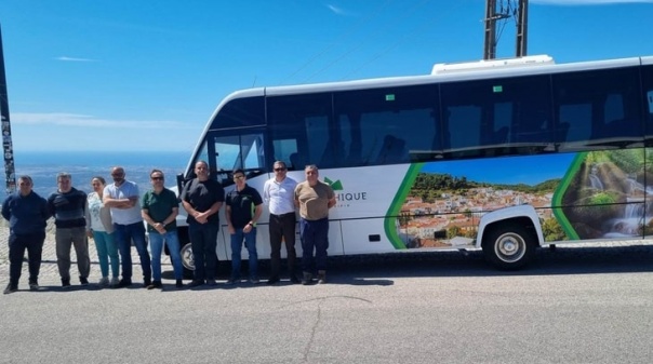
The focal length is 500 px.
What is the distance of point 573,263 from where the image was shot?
8.25 metres

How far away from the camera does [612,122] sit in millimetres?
7363

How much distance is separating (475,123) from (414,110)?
929 millimetres

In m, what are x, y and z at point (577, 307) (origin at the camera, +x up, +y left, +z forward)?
(-1.41, -2.83, 5.60)

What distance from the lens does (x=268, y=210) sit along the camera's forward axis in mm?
7902

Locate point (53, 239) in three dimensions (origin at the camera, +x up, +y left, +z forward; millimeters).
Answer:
(-1574, 7497, 13688)

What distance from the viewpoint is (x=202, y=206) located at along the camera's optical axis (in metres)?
7.44

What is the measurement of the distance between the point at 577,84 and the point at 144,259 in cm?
710

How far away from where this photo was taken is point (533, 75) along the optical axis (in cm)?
747

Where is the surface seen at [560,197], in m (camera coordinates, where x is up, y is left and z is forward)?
(-0.23, -3.51, 7.46)

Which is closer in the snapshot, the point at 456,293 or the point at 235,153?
the point at 456,293

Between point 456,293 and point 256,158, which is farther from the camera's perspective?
point 256,158

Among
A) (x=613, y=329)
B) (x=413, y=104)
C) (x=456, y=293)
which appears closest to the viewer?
(x=613, y=329)

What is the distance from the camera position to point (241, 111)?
787 cm

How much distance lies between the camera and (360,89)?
7.74 m

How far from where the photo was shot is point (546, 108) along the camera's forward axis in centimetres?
743

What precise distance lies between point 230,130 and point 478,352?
5050mm

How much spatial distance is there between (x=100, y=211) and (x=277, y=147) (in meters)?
2.96

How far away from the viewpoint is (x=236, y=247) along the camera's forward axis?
772 cm

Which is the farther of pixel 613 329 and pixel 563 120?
pixel 563 120

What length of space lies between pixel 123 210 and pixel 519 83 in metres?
6.31

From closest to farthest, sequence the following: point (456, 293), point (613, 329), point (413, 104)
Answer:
point (613, 329) < point (456, 293) < point (413, 104)

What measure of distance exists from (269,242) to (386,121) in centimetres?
264
